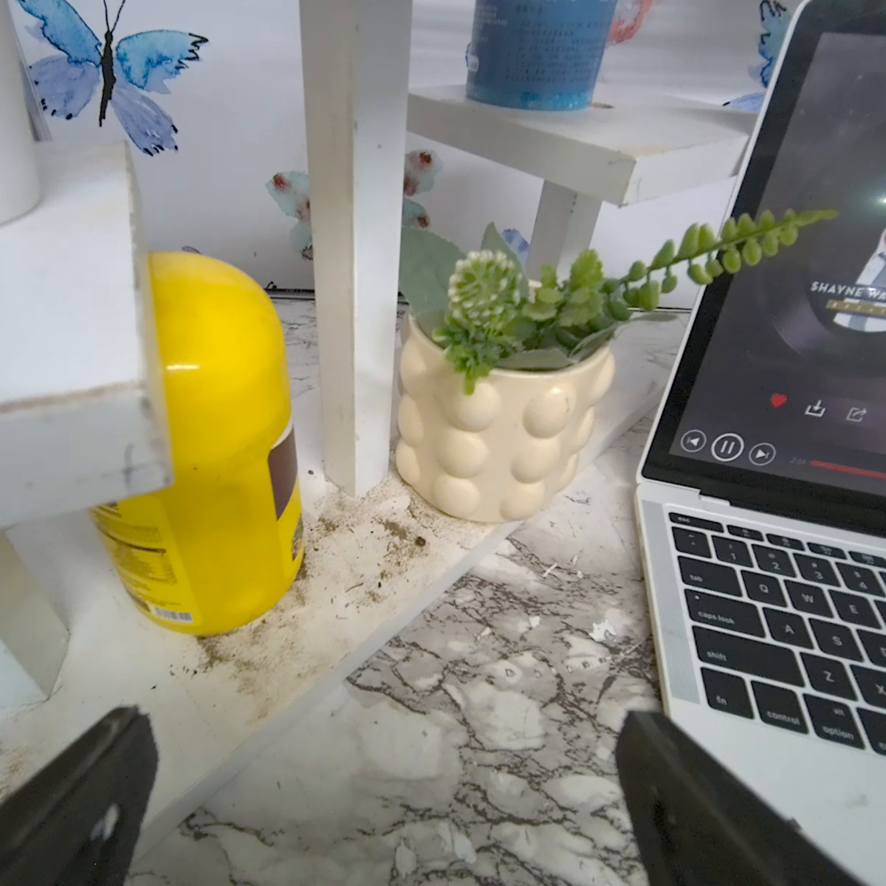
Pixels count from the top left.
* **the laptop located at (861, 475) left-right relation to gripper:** right
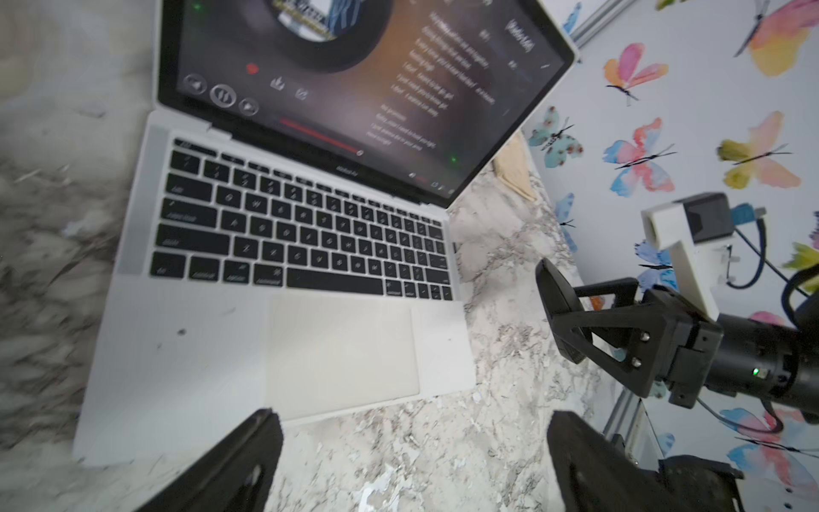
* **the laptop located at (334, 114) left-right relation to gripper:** left
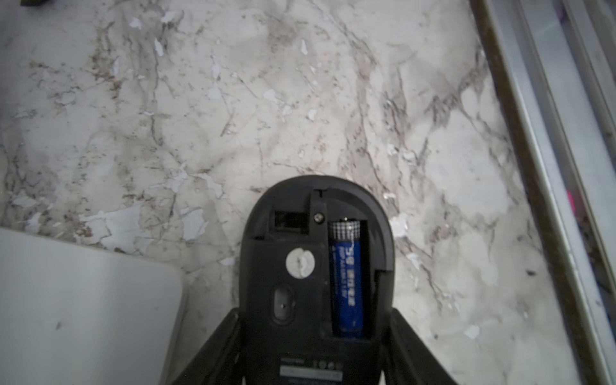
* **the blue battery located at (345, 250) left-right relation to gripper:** right
